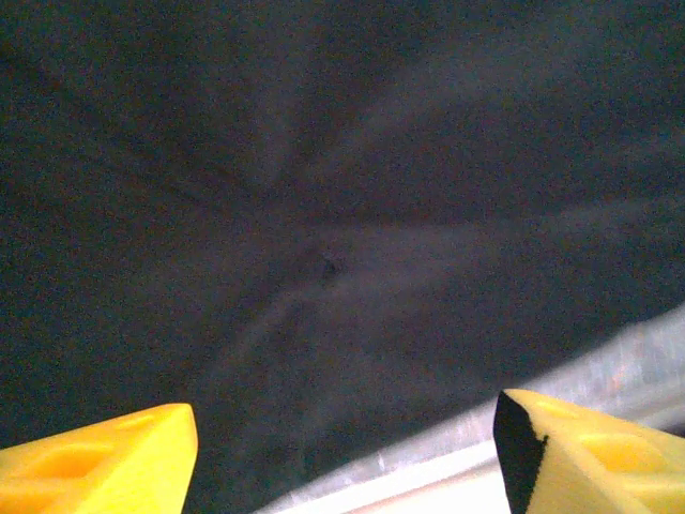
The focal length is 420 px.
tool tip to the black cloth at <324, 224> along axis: 124 mm
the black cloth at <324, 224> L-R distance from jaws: Left: 9 mm
